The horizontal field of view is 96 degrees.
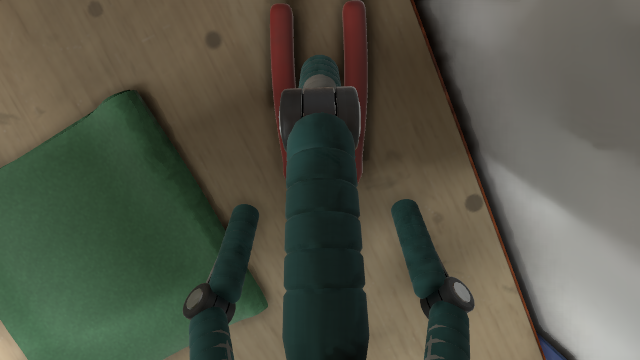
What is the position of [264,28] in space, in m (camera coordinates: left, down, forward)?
(0.033, -0.089, 0.171)

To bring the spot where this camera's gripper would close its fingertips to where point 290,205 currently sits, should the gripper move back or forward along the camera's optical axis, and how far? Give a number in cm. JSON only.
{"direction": "back", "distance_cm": 8.2}

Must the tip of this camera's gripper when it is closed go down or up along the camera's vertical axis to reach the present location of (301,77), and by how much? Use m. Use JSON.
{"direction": "up", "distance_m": 0.034}

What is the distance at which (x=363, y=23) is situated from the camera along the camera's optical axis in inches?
6.23

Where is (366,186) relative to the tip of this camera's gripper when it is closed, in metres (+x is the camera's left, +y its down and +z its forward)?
(-0.028, 0.003, 0.051)

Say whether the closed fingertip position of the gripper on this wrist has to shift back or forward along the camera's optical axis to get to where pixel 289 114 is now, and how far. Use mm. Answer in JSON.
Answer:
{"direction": "back", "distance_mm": 75}

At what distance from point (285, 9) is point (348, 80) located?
51mm

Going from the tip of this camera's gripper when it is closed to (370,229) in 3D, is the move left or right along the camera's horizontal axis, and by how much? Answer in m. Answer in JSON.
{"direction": "right", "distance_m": 0.031}

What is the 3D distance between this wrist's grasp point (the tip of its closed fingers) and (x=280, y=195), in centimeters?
5.9

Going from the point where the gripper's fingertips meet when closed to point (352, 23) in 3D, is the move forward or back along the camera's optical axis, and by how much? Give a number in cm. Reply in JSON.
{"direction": "forward", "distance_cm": 2.5}

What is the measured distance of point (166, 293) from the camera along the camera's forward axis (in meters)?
0.192

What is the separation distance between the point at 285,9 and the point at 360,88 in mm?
59

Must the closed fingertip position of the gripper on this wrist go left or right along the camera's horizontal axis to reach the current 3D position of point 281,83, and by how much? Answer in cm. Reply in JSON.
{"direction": "left", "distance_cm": 2.3}

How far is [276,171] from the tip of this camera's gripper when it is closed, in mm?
58

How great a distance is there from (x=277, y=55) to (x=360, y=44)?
4.6 cm

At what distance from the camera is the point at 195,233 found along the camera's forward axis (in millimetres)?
182

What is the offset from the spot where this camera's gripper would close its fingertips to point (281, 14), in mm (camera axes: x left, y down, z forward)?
(23, -91, 24)

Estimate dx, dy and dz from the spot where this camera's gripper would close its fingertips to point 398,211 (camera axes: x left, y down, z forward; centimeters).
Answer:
(-3.7, 1.4, 1.0)

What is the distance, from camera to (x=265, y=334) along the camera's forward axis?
7.86 inches

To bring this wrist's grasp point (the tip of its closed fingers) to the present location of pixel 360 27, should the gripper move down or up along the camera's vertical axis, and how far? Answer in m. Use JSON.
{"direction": "up", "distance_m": 0.084}
